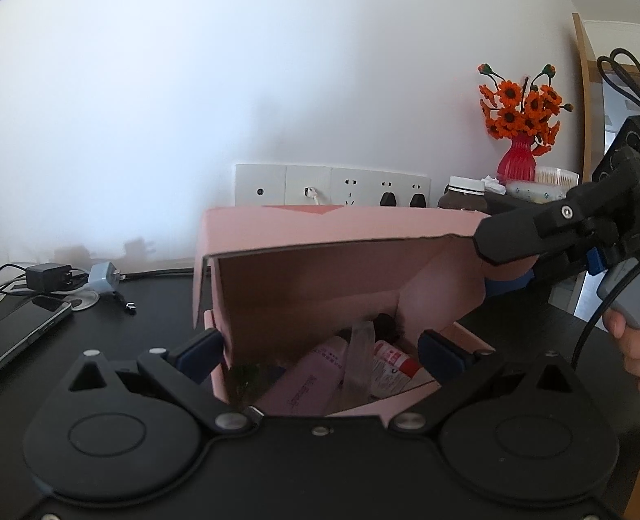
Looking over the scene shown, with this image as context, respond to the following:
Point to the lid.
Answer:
[340,230]

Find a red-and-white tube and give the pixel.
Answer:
[395,363]

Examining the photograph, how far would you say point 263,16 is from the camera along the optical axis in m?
0.385

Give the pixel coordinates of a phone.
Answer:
(26, 328)

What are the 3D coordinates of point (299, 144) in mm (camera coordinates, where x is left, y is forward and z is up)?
(35, 489, 195)

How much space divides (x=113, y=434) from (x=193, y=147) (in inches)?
17.60

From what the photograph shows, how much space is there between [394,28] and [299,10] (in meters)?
0.214

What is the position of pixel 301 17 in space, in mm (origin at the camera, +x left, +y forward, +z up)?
(33, 412, 427)

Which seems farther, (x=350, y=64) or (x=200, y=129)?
(x=350, y=64)

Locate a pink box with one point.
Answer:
(303, 296)

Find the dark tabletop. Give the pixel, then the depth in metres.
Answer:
(128,320), 0.281 metres

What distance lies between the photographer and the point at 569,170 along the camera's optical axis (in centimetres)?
98.4

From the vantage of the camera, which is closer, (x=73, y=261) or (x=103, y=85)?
(x=103, y=85)

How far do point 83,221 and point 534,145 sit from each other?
1.006 metres

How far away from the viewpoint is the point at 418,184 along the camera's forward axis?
0.624 metres

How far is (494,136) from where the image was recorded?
654 mm

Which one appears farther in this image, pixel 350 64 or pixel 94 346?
pixel 350 64

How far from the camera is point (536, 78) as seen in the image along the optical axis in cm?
47.6

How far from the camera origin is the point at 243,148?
45.0 cm

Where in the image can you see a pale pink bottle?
(310, 381)

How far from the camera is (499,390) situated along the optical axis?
79mm

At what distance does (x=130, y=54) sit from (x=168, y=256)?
33.4 cm

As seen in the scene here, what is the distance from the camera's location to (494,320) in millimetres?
341
